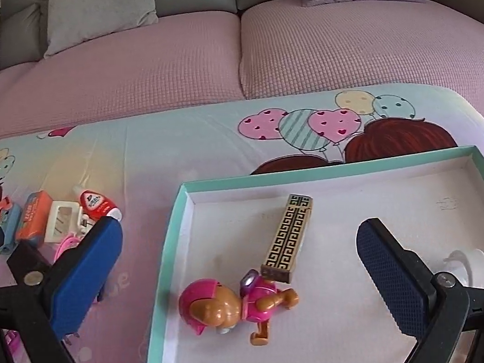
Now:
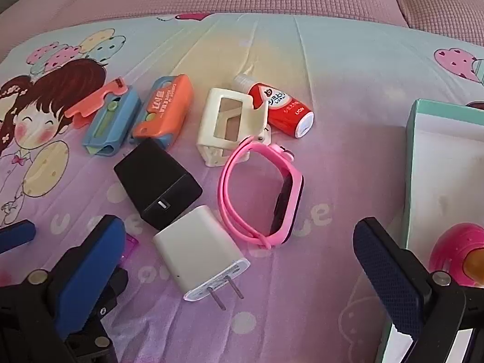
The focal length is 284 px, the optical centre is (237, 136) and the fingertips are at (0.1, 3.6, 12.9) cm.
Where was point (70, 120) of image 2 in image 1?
out of view
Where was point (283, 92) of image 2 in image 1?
[100, 195]
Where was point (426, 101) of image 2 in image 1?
[192, 182]
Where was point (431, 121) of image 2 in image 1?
[207, 195]
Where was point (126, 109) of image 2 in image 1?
[12, 219]
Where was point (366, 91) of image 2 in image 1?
[162, 180]
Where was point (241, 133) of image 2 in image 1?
[70, 231]
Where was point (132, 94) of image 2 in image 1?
[15, 208]
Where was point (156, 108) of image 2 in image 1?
[27, 218]
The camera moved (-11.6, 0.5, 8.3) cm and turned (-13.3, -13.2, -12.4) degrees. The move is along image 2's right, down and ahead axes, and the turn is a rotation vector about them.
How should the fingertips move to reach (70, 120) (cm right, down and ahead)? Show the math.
Same point in image 1: out of view, so can't triangulate
Depth by eye: about 26.1 cm
Right of the camera: about -17.6 cm
Down from the camera: about -1.7 cm
From the fingertips = (right, down, depth) - fingertips = (-17.6, -1.7, 26.1) - (0.1, 3.6, 12.9) = (-17.7, -5.3, 13.2) cm
Is that point where the fingertips would close? no
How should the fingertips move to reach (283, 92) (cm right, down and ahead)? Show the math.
Same point in image 1: (100, 195)
Lens distortion: too large to triangulate
Depth by eye: about 21.6 cm
Right of the camera: about 3.6 cm
Down from the camera: about -3.5 cm
From the fingertips = (right, down, depth) - fingertips = (3.6, -3.5, 21.6) - (0.1, 3.6, 12.9) = (3.5, -7.1, 8.7) cm
Is that point where the fingertips would close? no
